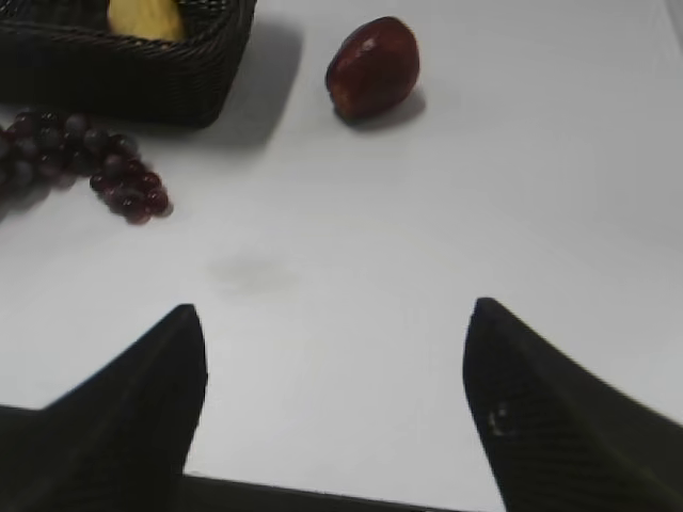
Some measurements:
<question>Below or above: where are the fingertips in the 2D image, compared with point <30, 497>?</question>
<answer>above</answer>
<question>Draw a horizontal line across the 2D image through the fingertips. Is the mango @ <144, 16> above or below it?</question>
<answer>above</answer>
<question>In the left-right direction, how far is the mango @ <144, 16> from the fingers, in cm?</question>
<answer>15.5 left</answer>
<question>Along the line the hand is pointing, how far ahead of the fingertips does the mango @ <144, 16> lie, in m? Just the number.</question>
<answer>0.383</answer>
